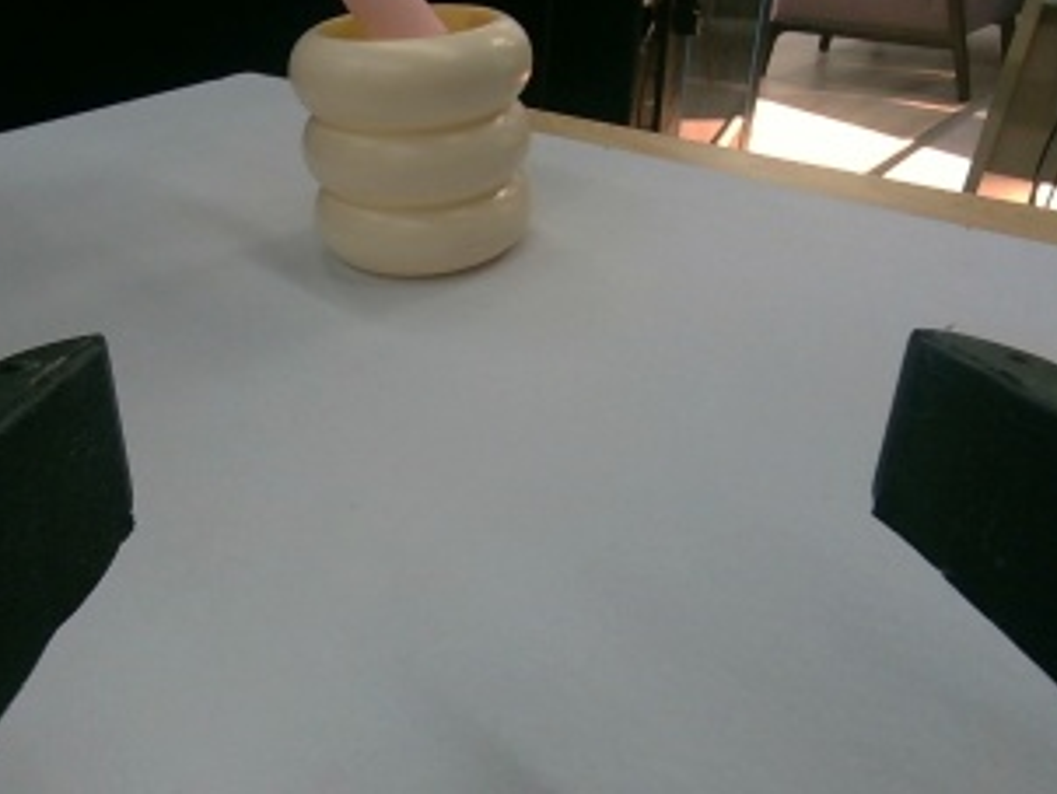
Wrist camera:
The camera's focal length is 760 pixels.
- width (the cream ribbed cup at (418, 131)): 94 mm
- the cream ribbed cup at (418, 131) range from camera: 301 mm
